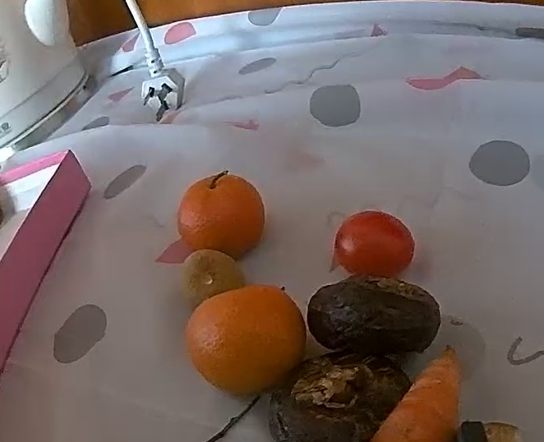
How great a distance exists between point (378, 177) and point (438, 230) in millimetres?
48

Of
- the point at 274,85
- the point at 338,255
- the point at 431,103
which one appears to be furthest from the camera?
the point at 274,85

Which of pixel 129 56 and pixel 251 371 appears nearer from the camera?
pixel 251 371

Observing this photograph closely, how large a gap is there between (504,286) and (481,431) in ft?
0.30

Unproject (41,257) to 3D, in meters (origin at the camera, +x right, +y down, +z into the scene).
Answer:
(-0.128, 0.015, 0.257)

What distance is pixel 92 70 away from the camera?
1.655 ft

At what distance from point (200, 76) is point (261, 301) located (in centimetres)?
29.4

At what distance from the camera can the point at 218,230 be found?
8.22 inches

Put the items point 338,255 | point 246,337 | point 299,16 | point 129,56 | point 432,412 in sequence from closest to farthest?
point 432,412 → point 246,337 → point 338,255 → point 299,16 → point 129,56

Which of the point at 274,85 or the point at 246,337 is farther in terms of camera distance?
the point at 274,85

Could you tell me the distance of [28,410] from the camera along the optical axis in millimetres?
189

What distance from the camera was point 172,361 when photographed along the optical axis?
18.8 cm

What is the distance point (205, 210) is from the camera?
0.21 meters

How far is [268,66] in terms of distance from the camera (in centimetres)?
38.1

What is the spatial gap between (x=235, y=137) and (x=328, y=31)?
161 mm

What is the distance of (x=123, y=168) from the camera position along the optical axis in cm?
31.1

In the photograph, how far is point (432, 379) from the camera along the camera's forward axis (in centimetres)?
12.5

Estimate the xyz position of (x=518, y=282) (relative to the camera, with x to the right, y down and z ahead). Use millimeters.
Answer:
(93, 22, 174)

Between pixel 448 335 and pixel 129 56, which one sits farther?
pixel 129 56

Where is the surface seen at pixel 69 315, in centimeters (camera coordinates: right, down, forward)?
(-9.8, 4.0, 22.5)

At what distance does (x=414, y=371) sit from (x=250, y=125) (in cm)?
18.7

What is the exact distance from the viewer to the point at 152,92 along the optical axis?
37.1cm

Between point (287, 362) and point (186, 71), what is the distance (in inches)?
13.20
